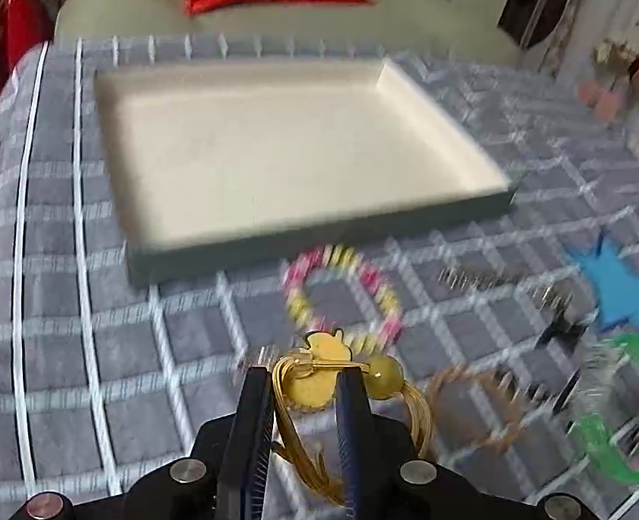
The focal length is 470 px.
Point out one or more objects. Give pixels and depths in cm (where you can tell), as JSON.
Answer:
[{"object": "brown beaded bracelet", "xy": [476, 411]}, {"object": "gold wire bracelet", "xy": [313, 430]}, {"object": "shallow white-lined tray", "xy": [286, 152], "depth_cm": 35.1}]

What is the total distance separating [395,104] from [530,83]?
33.0cm

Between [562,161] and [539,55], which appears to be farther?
[539,55]

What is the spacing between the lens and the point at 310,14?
831 mm

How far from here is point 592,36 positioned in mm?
1997

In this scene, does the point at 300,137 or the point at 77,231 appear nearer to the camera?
the point at 77,231

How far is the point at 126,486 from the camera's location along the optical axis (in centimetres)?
17.8

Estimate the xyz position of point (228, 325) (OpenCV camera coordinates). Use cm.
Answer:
(-4.8, 3.5, 24.5)

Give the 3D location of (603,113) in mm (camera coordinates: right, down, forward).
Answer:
(1452, -745, 1996)

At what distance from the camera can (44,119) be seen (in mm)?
318

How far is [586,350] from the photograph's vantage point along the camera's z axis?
29.2 cm

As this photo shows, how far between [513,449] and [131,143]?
1.068 ft

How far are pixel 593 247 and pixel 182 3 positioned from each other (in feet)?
2.773

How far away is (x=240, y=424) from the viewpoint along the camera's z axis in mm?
89

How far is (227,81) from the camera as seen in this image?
39.1cm

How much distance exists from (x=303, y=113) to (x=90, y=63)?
219mm

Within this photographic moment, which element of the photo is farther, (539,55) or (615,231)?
(539,55)

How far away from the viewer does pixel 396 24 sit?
0.890 meters
